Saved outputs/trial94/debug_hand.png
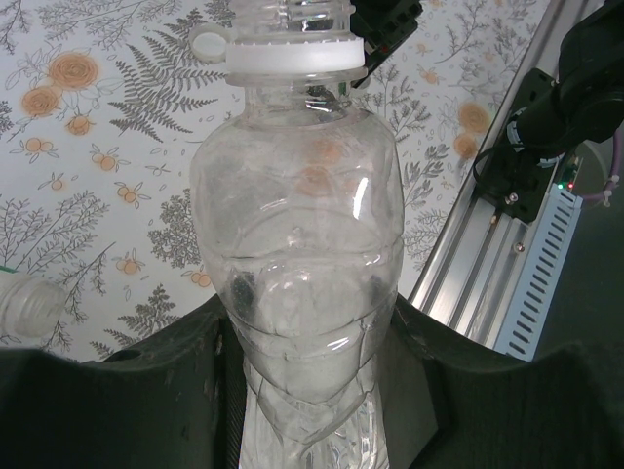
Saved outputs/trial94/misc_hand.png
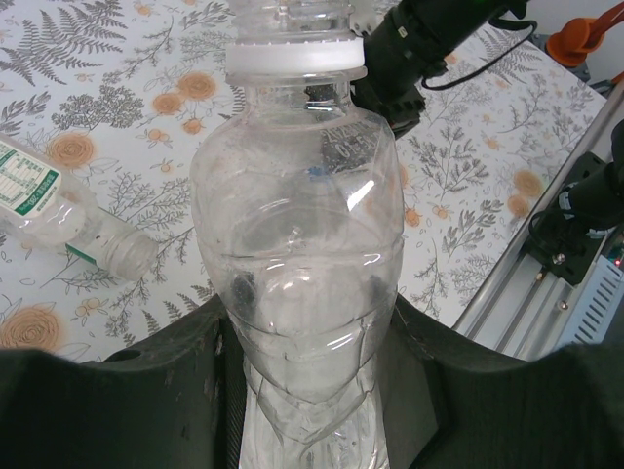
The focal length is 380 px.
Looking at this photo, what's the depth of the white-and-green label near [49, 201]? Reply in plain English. It's about 28.3 centimeters away.
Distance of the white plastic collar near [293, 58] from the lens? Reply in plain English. Estimated at 7.6 centimeters.
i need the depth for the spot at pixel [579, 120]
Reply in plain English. 53.8 centimeters or so.
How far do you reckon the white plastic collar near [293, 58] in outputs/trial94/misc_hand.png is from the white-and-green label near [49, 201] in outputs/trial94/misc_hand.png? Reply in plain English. approx 28.2 centimeters
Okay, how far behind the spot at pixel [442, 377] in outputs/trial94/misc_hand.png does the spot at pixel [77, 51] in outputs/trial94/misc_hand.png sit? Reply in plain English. 34.8 centimeters behind.
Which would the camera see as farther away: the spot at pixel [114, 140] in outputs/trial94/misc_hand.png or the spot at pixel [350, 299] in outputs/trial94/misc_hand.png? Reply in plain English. Looks like the spot at pixel [114, 140] in outputs/trial94/misc_hand.png.
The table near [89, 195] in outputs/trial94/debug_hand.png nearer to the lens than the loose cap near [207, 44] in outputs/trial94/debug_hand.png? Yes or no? yes
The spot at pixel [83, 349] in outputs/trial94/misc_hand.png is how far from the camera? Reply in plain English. Depth: 29.6 centimeters.
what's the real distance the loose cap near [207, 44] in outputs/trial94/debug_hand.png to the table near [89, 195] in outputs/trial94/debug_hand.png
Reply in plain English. Around 19.0 centimeters, point to point.
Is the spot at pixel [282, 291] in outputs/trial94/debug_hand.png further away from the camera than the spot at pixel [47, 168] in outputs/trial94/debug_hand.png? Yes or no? no
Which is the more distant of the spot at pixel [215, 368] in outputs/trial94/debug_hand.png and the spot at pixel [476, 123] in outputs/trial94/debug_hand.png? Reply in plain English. It's the spot at pixel [476, 123] in outputs/trial94/debug_hand.png.
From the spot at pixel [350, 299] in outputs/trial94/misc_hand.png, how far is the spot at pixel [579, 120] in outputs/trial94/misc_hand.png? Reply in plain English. About 61.7 centimeters.
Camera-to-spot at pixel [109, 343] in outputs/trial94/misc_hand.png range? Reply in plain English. It's roughly 30.2 centimeters from the lens.
